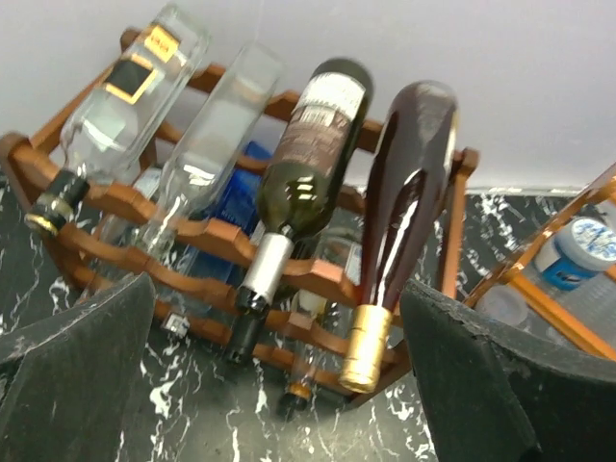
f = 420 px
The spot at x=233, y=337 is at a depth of 414 mm.
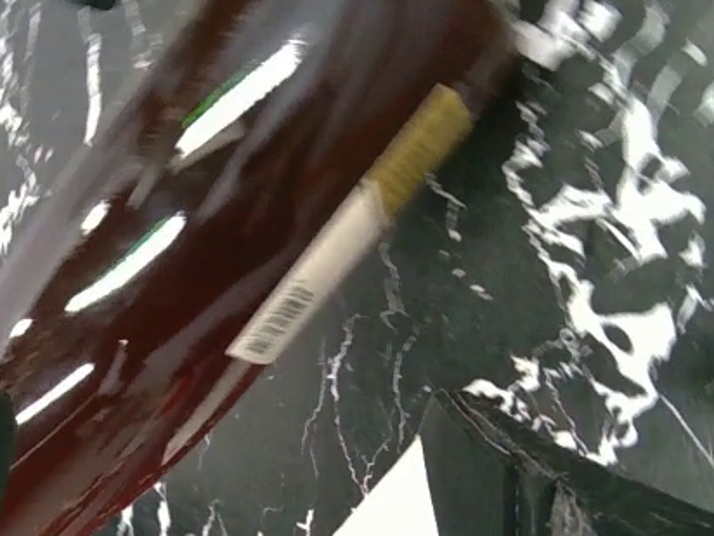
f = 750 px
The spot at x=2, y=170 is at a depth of 422 mm.
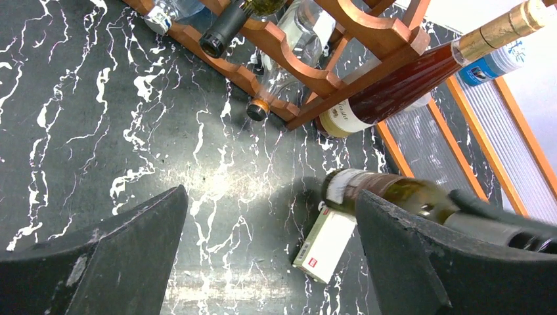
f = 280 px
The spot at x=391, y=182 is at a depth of 293 mm.
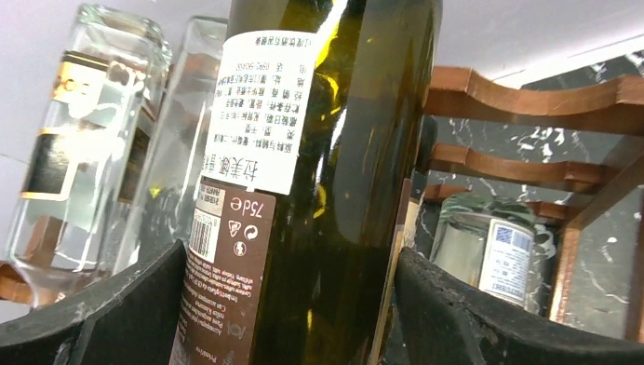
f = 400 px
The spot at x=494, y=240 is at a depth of 364 mm.
